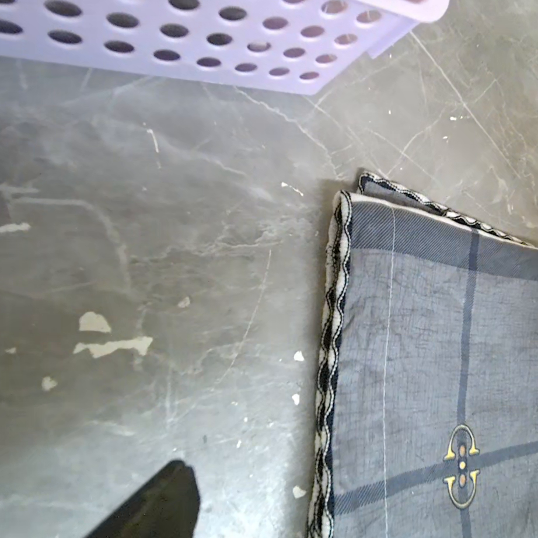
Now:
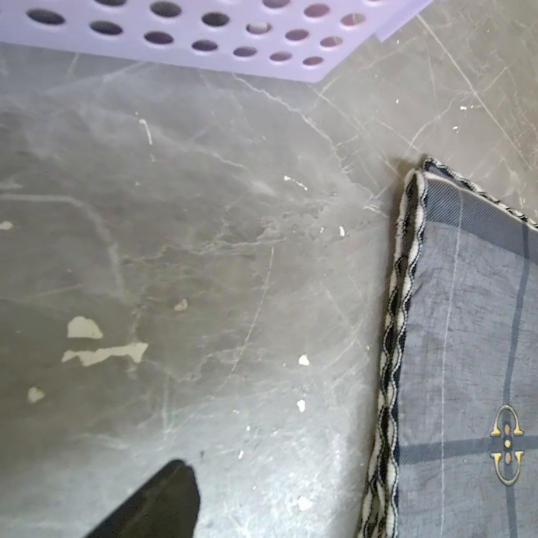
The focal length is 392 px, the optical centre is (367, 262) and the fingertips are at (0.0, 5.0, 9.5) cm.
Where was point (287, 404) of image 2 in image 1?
[282, 397]
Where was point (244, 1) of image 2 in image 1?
[246, 23]
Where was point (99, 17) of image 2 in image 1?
[113, 37]
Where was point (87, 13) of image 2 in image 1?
[102, 33]
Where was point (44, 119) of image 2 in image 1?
[60, 129]
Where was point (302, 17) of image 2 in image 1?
[299, 37]
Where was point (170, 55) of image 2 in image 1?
[176, 70]
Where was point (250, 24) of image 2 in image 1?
[251, 43]
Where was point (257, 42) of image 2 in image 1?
[257, 59]
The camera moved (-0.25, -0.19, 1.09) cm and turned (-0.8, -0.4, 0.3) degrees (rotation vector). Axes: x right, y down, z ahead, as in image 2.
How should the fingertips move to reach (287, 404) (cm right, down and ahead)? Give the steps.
Same point in image 1: (282, 397)
Lens distortion: small
With the camera's turn undone = (282, 397) rotated by (0.8, 0.4, -0.3) degrees = (286, 391)
Parallax in y = 391 - 404 = -13 px
Pixels from centre = 391 - 262 = 129 px
Depth = (focal length * move down - pixels from centre * move ahead) / parallax = (392 * (-0.19) - 129 * 1.09) / (-13) = (-74.48 - 140.61) / (-13) = -215.09 / (-13) = 16.5 cm
Right of the camera ~ -3.4 cm
Down from the camera ~ 5.6 cm
Offset = (right, down, depth) - fingertips = (-3.4, 5.6, 16.5) - (0.0, 5.0, 9.5) = (-3.4, 0.6, 7.0) cm
Between the fingers? no
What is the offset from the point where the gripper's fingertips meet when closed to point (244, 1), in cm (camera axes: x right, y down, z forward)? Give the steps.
Same point in image 1: (246, 23)
Lens distortion: small
With the camera's turn undone = (246, 23) rotated by (0.8, 0.4, -0.3) degrees = (247, 17)
Parallax in y = 17 - 1 = 16 px
Pixels from centre = 17 - 262 = -245 px
Depth = (focal length * move down - pixels from centre * move ahead) / parallax = (392 * (-0.19) - (-245) * 1.09) / 16 = (-74.48 - (-267.05)) / 16 = 192.57 / 16 = 12.0 cm
Right of the camera ~ -3.8 cm
Down from the camera ~ -7.5 cm
Offset = (right, down, depth) - fingertips = (-3.8, -7.5, 12.0) - (0.0, 5.0, 9.5) = (-3.8, -12.5, 2.5) cm
Between the fingers? no
